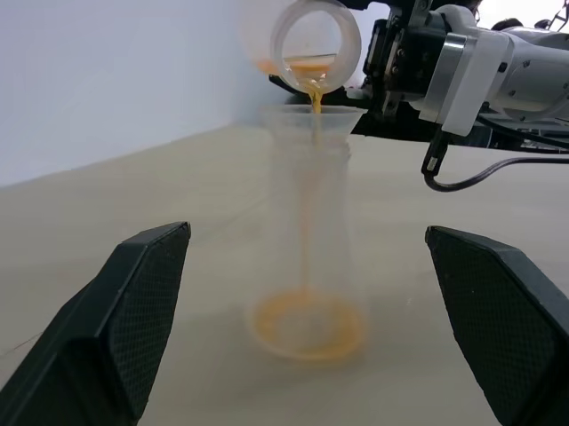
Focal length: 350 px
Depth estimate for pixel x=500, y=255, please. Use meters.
0.073 m
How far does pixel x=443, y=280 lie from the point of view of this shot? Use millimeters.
94 mm
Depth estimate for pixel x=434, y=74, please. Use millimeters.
198 mm
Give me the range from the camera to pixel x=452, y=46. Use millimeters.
191 mm
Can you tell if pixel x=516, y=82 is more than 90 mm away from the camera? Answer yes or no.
yes
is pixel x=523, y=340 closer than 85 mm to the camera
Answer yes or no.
yes
